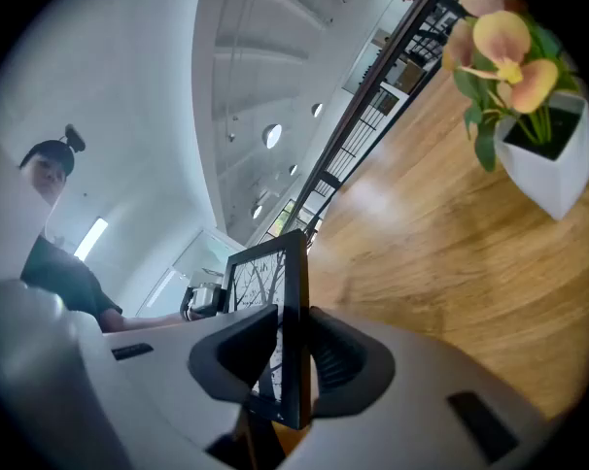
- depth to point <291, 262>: 0.12 m
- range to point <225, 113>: 2.36 m
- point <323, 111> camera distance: 4.32 m
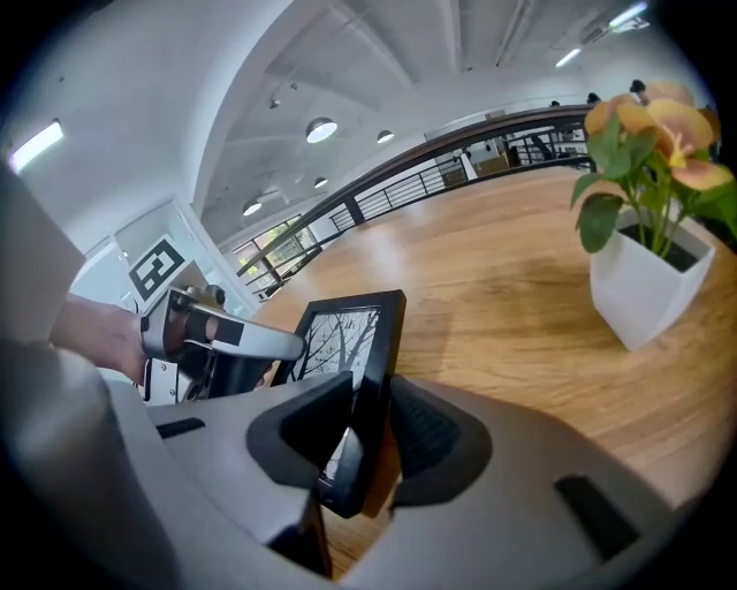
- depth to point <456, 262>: 0.21 m
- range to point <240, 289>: 2.03 m
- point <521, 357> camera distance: 0.09 m
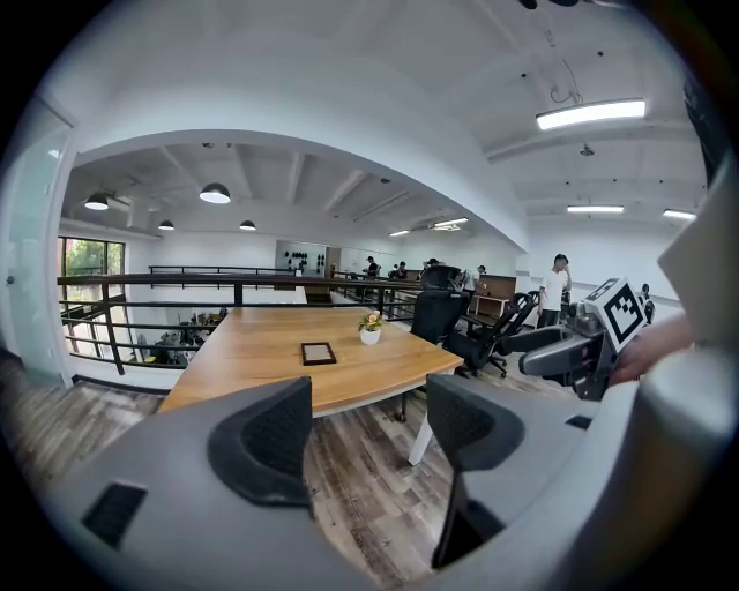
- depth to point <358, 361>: 0.60 m
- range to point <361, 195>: 4.81 m
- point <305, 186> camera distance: 4.38 m
